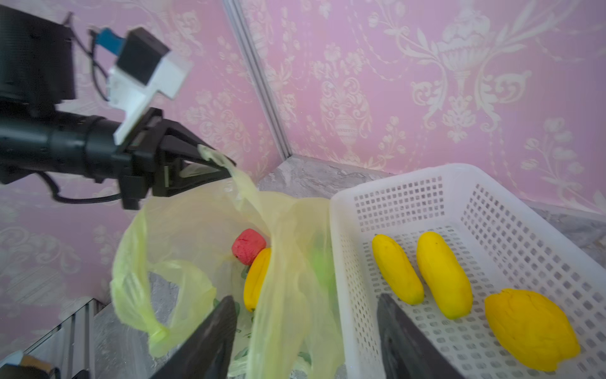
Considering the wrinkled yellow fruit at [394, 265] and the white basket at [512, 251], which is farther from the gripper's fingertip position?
The white basket.
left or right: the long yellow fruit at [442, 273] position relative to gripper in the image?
Right.
